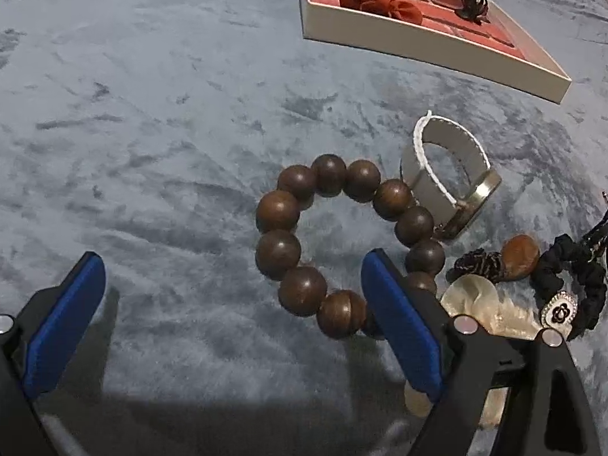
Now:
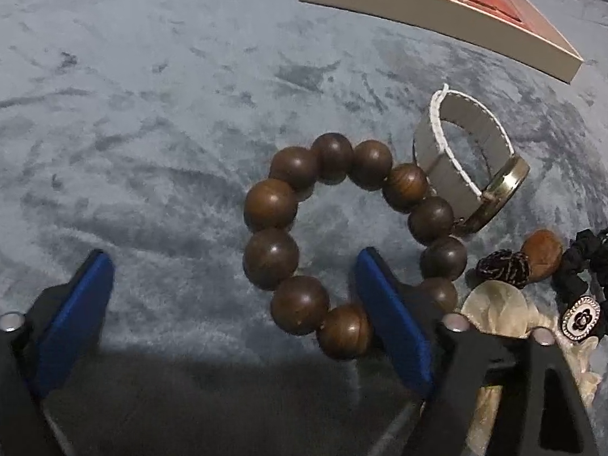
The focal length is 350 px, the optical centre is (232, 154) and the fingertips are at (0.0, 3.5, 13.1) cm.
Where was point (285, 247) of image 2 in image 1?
[290, 243]
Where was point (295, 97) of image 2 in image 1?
[298, 125]
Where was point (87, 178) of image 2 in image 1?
[123, 189]
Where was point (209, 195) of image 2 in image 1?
[228, 205]
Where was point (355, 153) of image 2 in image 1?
[348, 171]
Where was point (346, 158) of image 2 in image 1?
[340, 175]
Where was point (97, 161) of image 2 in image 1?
[132, 176]
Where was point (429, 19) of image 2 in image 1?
[421, 51]
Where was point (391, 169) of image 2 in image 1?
[379, 184]
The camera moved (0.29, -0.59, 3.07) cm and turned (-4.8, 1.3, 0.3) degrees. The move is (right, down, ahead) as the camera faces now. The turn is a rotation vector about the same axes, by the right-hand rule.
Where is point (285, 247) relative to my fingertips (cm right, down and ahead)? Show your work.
Match in image 1: (290, 243)
Lens distortion: small
With the camera's turn undone = (290, 243) rotated by (4.8, -1.3, -0.3) degrees = (281, 212)
Disparity in y = 212 - 247 = -35 px
Pixels from centre = 212 - 154 = 58 px
Depth = (focal length * move down - pixels from centre * move ahead) / disparity = (350 * (-0.59) - 58 * 3.07) / (-35) = (-206.5 - 178.06) / (-35) = -384.56 / (-35) = 11.0 cm
Right of the camera = (x - centre x) * depth / focal length = (285 - 232) * 11.0 / 350 = 1.7 cm
Down from the camera = (y - centre y) * depth / focal length = (247 - 154) * 11.0 / 350 = 2.9 cm
From the fingertips = (right, down, depth) - fingertips = (1.7, 2.9, 11.0) - (0.0, 3.5, 13.1) = (1.7, -0.6, -2.1) cm
If I closed now, would that point be between the fingertips? yes
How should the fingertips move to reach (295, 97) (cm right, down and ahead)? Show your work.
Match in image 1: (298, 125)
Lens distortion: small
With the camera's turn undone = (298, 125) rotated by (4.8, -1.3, -0.3) degrees = (290, 95)
Disparity in x = 290 - 295 = -5 px, too small to triangulate
Depth by eye ≈ 17.8 cm
Right of the camera = (x - centre x) * depth / focal length = (295 - 232) * 17.8 / 350 = 3.2 cm
Down from the camera = (y - centre y) * depth / focal length = (97 - 154) * 17.8 / 350 = -2.9 cm
From the fingertips = (right, down, depth) - fingertips = (3.2, -2.9, 17.8) - (0.0, 3.5, 13.1) = (3.2, -6.4, 4.7) cm
If I closed now, would that point be between the fingertips? no
